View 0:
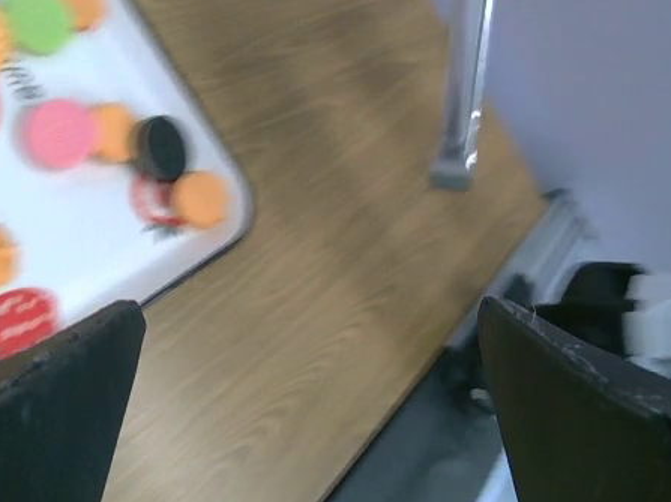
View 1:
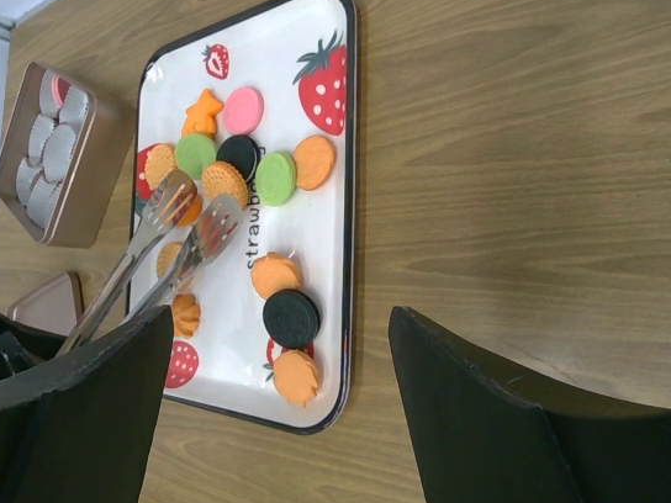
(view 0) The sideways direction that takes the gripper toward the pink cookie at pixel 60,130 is left.
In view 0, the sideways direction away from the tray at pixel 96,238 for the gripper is right.
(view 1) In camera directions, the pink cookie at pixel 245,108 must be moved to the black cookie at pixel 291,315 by 4.0cm right, 17.4cm down and 6.8cm back.
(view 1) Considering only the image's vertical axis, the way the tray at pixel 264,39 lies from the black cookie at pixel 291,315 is up.
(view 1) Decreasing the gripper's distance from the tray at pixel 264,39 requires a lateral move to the left.
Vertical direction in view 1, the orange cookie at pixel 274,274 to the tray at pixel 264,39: up.
